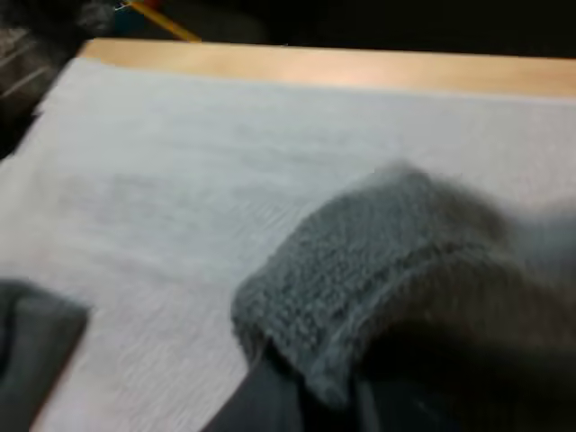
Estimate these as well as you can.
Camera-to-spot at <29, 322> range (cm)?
44.9
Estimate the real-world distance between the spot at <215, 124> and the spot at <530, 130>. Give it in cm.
25.0
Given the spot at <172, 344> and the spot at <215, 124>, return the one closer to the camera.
spot at <172, 344>
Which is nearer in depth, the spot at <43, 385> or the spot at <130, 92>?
spot at <43, 385>
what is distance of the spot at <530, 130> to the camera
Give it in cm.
38.3
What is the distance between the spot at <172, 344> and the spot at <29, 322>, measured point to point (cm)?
13.7
